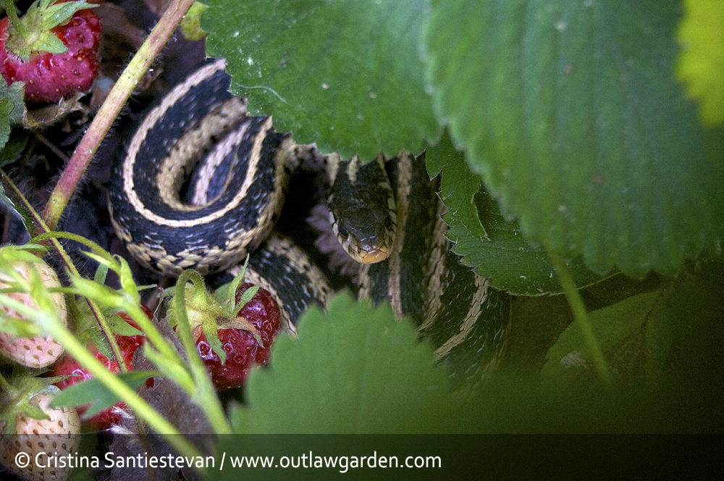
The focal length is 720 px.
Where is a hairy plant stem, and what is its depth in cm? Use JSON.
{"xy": [581, 316], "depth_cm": 17.7}
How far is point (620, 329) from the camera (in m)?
0.23
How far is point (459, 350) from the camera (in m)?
0.26
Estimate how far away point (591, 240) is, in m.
0.15
